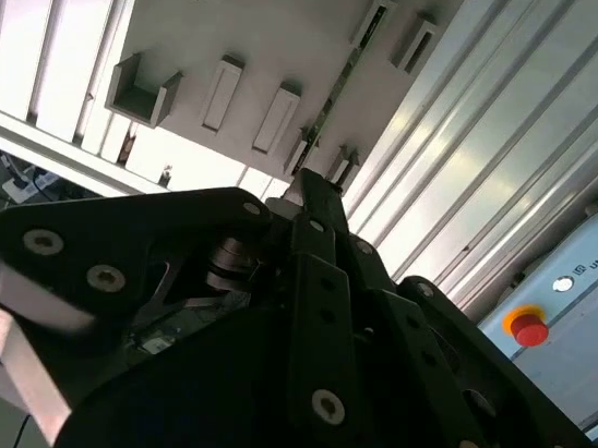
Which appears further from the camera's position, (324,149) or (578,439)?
(324,149)

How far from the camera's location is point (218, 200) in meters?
0.108

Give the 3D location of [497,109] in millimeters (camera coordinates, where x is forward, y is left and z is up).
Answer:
(342, -156, 90)

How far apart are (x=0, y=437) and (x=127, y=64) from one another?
1.760 meters

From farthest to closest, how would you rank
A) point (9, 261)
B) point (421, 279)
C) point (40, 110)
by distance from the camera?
point (40, 110)
point (421, 279)
point (9, 261)

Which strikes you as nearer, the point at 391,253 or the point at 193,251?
the point at 193,251

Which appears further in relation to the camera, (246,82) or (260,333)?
(246,82)

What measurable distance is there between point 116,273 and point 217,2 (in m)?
0.278

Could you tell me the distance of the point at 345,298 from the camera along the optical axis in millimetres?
93

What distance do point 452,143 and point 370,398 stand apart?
314 mm

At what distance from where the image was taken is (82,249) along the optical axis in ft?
0.243

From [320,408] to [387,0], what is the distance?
0.276 meters

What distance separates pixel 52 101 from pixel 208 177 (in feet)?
0.458

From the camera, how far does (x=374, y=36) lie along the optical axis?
0.940ft

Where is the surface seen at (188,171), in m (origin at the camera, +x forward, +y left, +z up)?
(0.374, 0.097, 0.046)

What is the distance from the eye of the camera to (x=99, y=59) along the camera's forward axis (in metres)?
0.326

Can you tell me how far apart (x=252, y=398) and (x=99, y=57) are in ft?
1.100

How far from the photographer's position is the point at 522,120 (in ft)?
1.136

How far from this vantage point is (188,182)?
38.0cm

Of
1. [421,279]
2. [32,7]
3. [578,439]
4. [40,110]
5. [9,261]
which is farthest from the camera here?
[40,110]

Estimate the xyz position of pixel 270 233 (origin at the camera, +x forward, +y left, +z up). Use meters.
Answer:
(0.114, 0.008, -0.003)

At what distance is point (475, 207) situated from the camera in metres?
0.389

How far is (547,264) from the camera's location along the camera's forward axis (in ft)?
1.236
